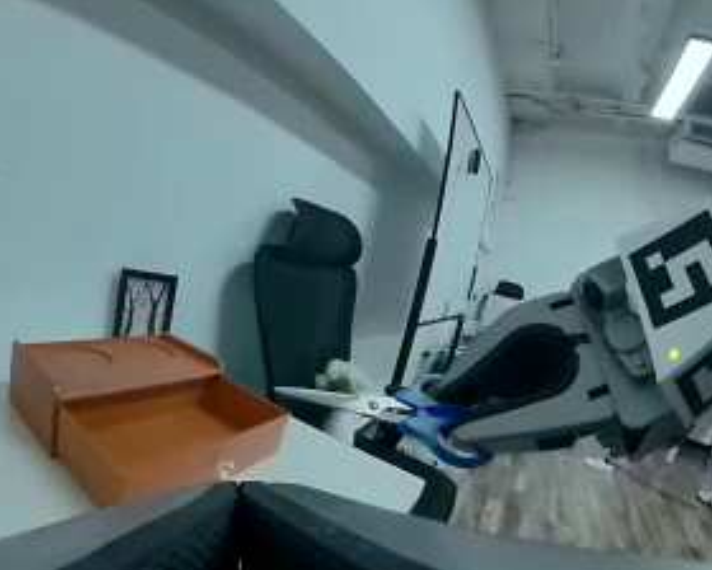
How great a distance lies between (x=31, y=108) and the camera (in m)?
0.443

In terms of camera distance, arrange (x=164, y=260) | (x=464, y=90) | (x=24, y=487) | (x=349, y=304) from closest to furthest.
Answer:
(x=24, y=487) < (x=164, y=260) < (x=349, y=304) < (x=464, y=90)

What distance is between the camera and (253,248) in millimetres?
1048

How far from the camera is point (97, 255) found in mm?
614

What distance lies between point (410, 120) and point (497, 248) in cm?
409.3

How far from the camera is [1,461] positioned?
0.810 feet

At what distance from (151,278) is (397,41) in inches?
47.08

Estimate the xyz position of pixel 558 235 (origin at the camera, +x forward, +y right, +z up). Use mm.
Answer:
(4976, 2602, 631)

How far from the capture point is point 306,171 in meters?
1.215

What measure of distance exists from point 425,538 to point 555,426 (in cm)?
18.3

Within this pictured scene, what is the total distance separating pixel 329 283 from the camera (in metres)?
1.268

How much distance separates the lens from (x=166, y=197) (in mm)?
740

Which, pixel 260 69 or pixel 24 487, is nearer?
pixel 24 487

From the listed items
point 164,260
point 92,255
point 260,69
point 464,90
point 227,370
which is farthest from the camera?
point 464,90

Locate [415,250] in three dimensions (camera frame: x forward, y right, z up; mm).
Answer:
(2472, 373, 213)

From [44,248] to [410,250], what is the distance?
6.773ft

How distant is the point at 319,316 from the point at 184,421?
747mm

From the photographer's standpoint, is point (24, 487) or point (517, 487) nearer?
point (24, 487)

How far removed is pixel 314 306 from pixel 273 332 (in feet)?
0.685

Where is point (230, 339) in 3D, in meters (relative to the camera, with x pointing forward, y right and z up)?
(1.038, -0.350, -0.156)

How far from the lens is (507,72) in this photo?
13.108ft

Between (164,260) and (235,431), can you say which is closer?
(235,431)

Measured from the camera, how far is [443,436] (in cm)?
25.1
